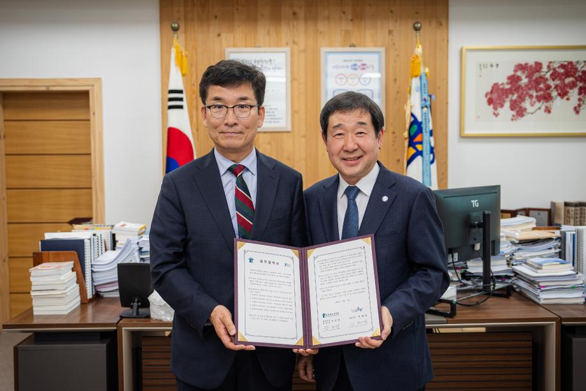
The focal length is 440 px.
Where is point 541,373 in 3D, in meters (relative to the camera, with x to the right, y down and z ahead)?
(1.17, 0.84, 2.09)

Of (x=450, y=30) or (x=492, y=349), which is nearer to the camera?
(x=492, y=349)

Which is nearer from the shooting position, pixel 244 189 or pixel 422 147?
pixel 244 189

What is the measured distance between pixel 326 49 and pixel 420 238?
9.58 ft

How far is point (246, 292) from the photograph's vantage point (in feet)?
4.05

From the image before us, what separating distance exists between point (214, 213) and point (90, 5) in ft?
11.2

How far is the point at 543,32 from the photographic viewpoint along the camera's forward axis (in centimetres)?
390

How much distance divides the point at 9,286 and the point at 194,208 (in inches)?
146

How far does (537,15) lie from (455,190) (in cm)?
262

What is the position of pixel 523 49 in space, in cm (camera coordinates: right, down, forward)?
(202, -128, 388)

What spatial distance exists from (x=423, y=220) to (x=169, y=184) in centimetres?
77

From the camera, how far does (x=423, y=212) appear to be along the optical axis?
1.31 m

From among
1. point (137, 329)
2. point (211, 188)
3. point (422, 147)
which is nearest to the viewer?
point (211, 188)

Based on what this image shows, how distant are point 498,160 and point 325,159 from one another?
5.08 feet

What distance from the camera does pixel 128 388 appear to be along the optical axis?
2.04 meters

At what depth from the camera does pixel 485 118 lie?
12.9 ft

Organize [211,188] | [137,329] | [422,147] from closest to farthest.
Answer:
[211,188] < [137,329] < [422,147]

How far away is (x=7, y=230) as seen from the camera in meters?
4.11

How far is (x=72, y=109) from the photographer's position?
405 cm

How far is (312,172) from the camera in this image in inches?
157

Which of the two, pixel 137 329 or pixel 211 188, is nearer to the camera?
pixel 211 188

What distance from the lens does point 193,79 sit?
3.91m

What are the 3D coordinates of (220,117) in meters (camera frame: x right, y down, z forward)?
(-0.22, -0.24, 1.35)
